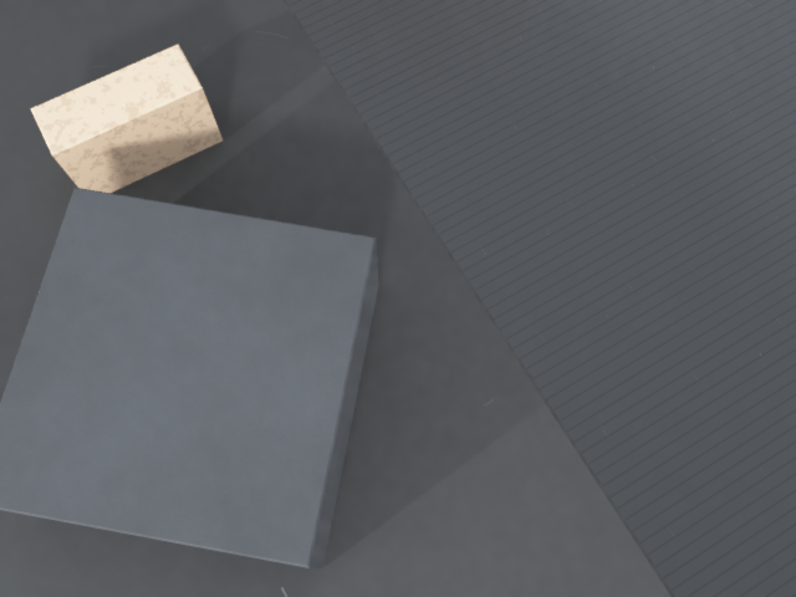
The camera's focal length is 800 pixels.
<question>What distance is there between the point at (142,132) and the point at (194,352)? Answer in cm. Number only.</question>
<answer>12.0</answer>
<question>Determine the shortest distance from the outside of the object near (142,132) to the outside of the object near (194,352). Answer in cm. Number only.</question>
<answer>2.7</answer>
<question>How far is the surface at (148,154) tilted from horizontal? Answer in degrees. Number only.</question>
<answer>90</answer>
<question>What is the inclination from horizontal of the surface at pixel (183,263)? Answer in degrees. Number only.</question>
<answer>0</answer>
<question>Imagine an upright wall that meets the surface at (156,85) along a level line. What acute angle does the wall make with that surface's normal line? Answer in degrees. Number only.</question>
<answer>0</answer>
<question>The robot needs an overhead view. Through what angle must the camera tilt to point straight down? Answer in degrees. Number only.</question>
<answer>19</answer>
